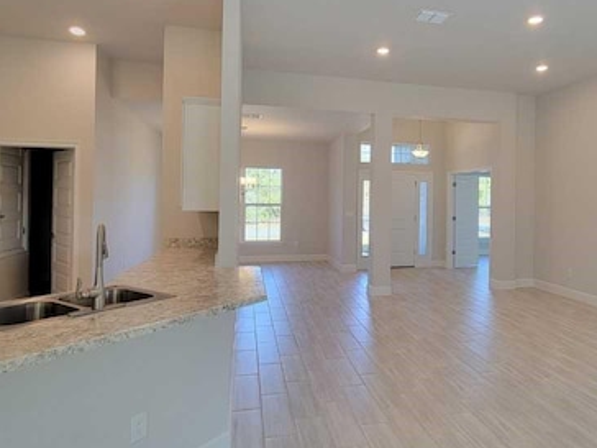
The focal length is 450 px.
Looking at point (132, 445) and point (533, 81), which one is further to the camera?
point (533, 81)

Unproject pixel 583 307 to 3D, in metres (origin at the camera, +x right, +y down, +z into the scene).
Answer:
(3.83, 1.12, 5.55)

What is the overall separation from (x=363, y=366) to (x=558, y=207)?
4.38 meters

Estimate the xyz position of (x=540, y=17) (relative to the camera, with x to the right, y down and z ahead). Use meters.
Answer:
(2.30, -1.96, 3.78)

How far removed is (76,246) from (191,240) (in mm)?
1846

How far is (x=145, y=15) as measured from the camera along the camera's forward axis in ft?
14.4

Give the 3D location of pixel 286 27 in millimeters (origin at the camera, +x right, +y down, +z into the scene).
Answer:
(-96, -2035, 4501)

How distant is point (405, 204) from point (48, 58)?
21.6ft

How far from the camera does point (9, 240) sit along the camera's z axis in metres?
6.25

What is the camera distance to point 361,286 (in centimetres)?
747

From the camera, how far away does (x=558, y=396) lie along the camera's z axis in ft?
10.2

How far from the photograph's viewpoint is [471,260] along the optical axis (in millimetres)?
9314

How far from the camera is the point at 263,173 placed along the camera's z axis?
10.4 metres

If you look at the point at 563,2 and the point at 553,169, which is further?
the point at 553,169

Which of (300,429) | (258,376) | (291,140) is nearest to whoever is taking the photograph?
(300,429)

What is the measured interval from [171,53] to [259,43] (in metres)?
0.98

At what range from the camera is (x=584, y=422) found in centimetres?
273

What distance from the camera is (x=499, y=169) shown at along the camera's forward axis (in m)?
6.80

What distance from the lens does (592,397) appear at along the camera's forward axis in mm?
3046

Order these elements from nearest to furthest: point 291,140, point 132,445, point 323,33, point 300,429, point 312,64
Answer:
point 132,445
point 300,429
point 323,33
point 312,64
point 291,140

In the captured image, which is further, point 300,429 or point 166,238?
point 166,238

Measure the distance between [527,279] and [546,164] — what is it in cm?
191

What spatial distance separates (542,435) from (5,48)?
636cm
